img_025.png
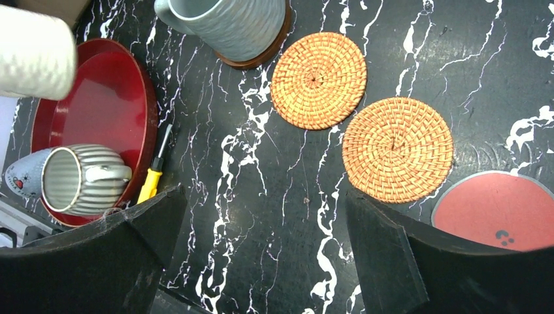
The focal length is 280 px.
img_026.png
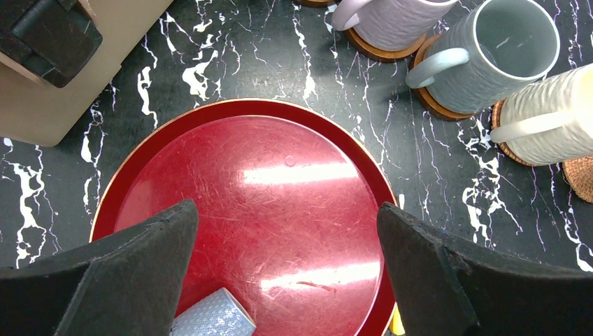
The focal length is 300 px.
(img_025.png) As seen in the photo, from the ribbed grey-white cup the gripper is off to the right.
